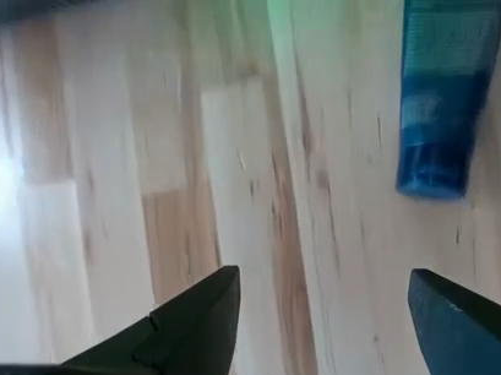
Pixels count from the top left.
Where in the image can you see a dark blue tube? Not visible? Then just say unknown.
(442,99)
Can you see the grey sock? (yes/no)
No.
